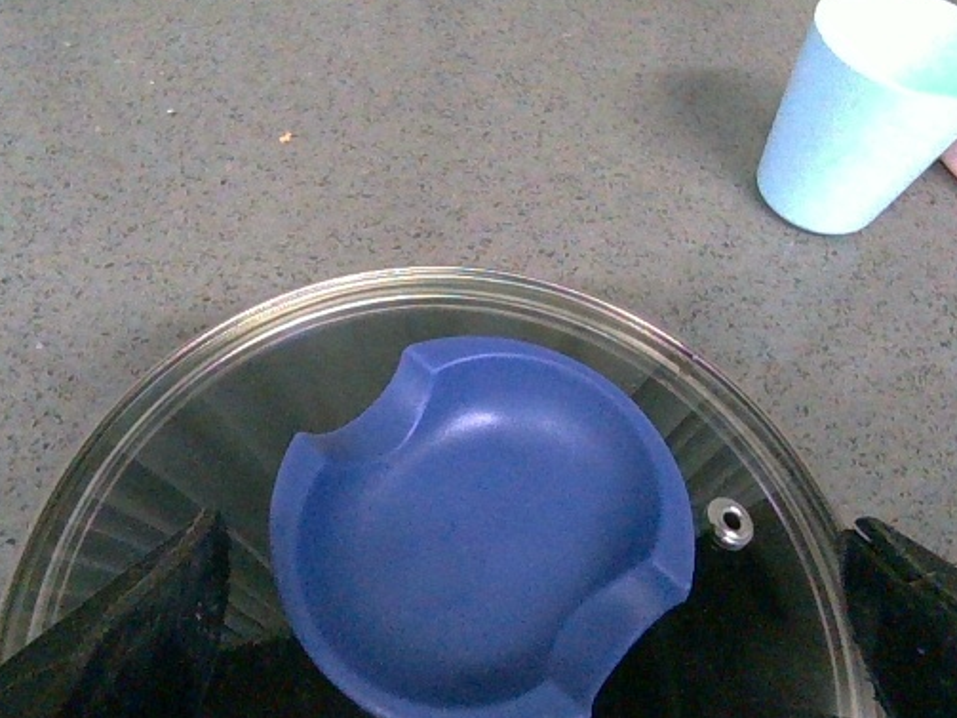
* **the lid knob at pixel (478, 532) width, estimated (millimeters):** 50
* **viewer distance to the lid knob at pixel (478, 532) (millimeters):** 107
